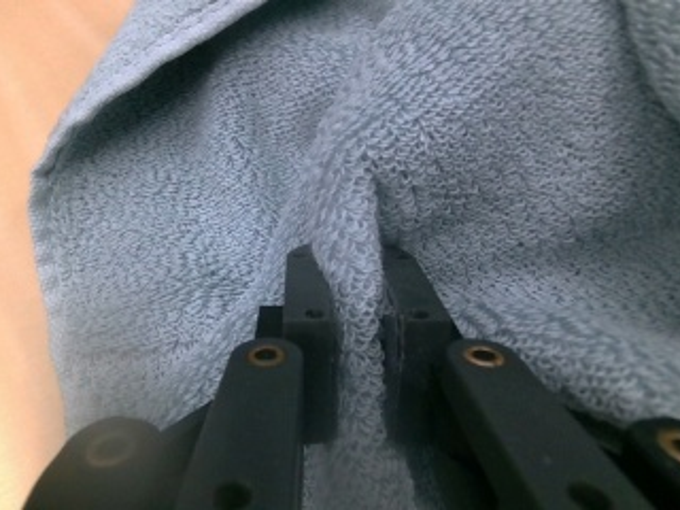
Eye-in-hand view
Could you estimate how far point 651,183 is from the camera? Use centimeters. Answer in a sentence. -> In this image, the depth of point 651,183 is roughly 11.3 cm.
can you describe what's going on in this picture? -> a black gripper is pinching a fold of soft, looped grey-blue fabric between its two fingers. the cloth fills most of the view and is bunched up around the grip. a smooth light orange-tan surface shows along the left side.
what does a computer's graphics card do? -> it handles the work of drawing images and video so they can show up on the screen.
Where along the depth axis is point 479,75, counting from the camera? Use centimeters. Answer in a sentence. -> The camera's distance to point 479,75 comes out to 10.4 cm.
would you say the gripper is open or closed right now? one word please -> closed
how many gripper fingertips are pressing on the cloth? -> two of them
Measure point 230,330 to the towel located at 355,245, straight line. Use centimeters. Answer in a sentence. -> From point 230,330 to the towel located at 355,245 it is 3.8 cm.
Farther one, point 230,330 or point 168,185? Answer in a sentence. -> Between point 230,330 and point 168,185, the one lying at greater depth is point 168,185.
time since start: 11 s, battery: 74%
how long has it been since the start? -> 11 seconds
